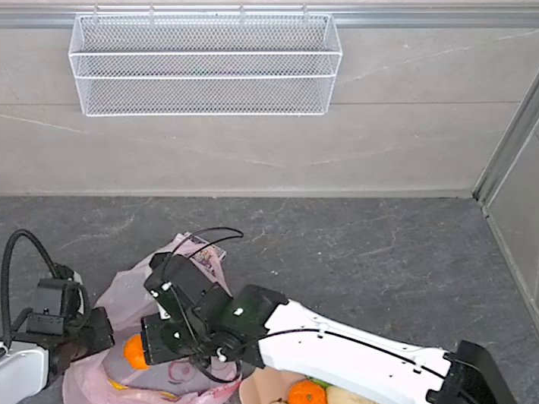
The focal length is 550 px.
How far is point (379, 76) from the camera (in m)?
1.046
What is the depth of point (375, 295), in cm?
107.0
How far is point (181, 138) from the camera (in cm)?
115.7
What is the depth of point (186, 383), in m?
0.946
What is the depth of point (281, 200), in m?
1.237
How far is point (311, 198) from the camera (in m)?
1.238
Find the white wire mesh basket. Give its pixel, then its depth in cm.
(152, 50), 93.8 cm
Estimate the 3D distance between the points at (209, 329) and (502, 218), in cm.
92.4
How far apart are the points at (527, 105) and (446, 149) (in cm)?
16.9
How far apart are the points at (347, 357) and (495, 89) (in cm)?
79.7
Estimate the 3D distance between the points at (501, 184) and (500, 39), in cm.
35.3
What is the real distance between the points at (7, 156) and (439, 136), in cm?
91.6
